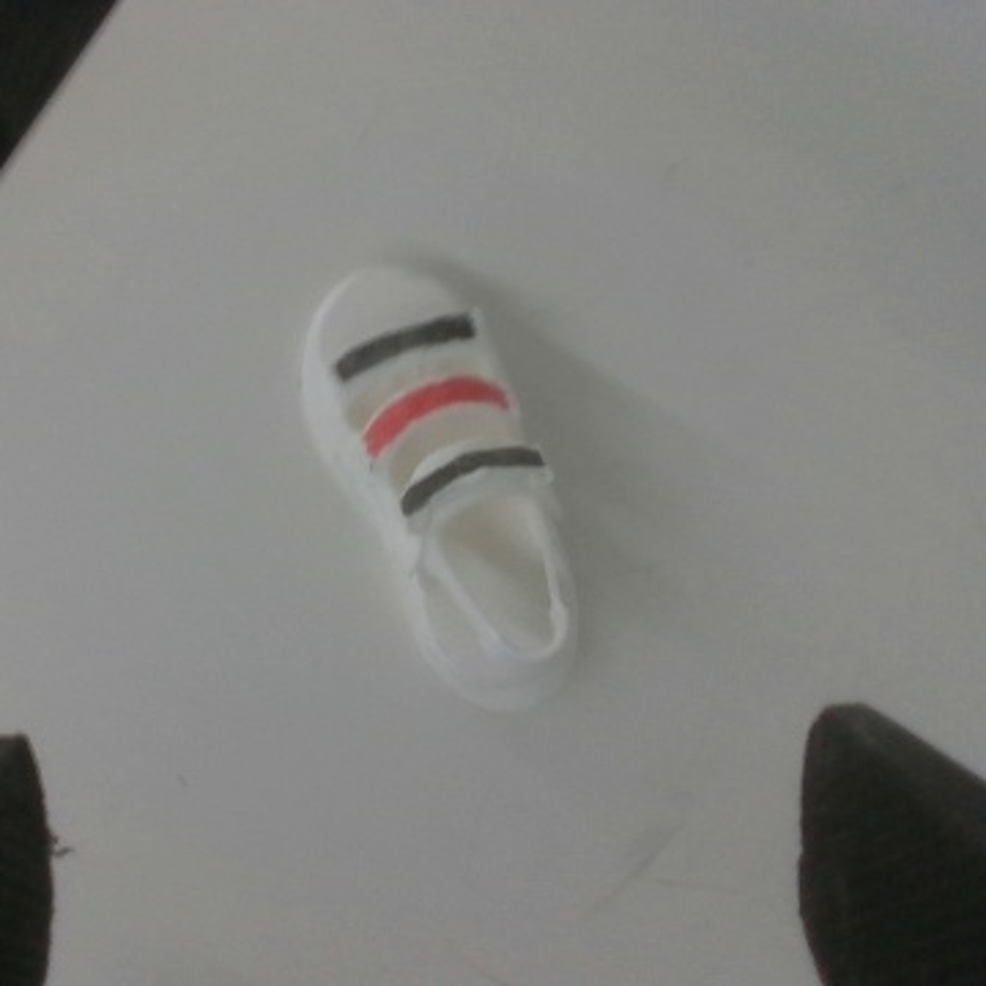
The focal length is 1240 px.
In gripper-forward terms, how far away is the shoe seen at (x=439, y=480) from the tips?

about 19.4 cm

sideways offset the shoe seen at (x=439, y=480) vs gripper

right 0.7 cm

